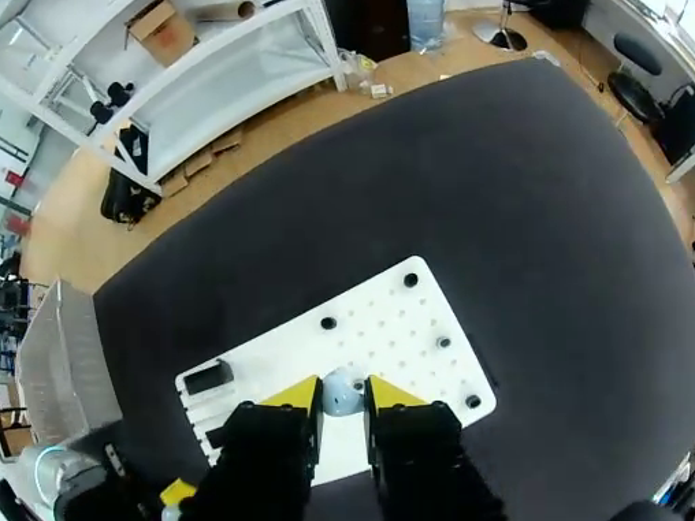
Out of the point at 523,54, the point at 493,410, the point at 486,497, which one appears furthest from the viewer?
the point at 523,54

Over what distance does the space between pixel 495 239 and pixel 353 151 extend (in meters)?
0.17

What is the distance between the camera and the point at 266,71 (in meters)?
1.27

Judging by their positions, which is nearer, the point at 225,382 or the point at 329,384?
the point at 329,384

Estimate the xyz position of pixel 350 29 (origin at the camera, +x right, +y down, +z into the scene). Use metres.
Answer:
(0.011, -1.155, 1.099)

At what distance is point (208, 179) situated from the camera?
4.327 feet

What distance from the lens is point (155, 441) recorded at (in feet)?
0.84

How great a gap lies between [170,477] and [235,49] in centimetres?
185.1

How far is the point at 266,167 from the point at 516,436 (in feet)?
1.28

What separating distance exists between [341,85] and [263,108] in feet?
1.33

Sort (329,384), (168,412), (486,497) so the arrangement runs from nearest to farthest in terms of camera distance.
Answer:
(486,497), (329,384), (168,412)

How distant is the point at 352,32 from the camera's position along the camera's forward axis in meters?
1.12

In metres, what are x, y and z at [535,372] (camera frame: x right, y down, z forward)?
(0.172, 0.101, 0.209)

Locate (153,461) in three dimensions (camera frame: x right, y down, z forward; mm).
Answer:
(-262, 264, 250)

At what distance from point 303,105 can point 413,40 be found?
74.4 cm

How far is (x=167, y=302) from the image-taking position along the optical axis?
30.1 cm

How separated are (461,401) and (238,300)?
23.5 cm

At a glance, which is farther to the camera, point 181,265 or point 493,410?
point 181,265

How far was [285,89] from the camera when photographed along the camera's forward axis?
3.940ft

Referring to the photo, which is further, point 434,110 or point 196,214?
point 196,214

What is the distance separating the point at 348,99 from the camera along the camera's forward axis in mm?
1295

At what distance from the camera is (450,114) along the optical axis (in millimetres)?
294

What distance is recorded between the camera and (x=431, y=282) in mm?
246
